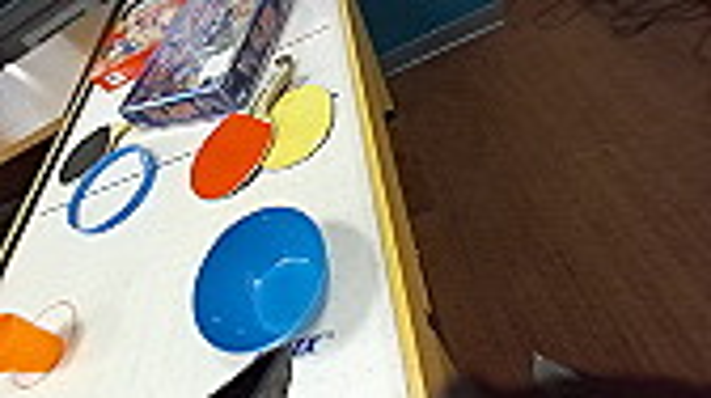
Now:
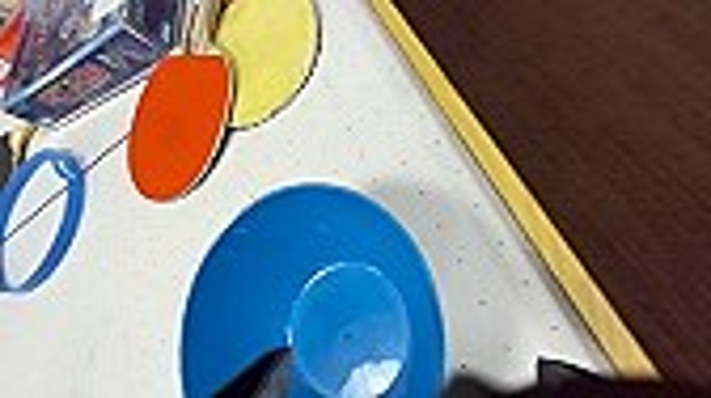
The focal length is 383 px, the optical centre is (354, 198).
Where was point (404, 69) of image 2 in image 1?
[365, 163]
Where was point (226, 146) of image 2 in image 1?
[256, 177]
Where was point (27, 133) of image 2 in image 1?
[123, 129]
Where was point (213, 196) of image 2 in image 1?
[237, 205]
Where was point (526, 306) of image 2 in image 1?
[377, 298]
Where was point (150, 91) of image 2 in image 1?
[219, 130]
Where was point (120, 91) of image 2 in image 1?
[200, 123]
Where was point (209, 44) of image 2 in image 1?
[265, 114]
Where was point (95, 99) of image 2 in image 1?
[181, 123]
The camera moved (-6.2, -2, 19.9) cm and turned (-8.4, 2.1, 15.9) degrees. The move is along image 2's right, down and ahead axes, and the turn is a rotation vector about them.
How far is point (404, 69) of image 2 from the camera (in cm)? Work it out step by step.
Match in image 1: (365, 163)
Lens distortion: small
Without the rotation = (365, 163) rotated by (8.4, -2.1, -15.9) degrees = (333, 106)
Parallax in x = 333 - 404 = -71 px
Pixels from centre = 333 - 354 = -21 px
Depth = (focal length * move right - pixels from centre * move ahead) / parallax = (383 * (-6.2) - (-21) * 19.9) / (-71) = (-2374.6 - (-417.9)) / (-71) = -1956.7 / (-71) = 27.6 cm
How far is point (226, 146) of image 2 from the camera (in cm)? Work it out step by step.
Match in image 1: (256, 177)
Lens distortion: small
Without the rotation = (256, 177) rotated by (8.4, -2.1, -15.9) degrees = (230, 151)
Parallax in y = 151 - 146 = 5 px, too small to triangulate
Depth ≈ 35.6 cm
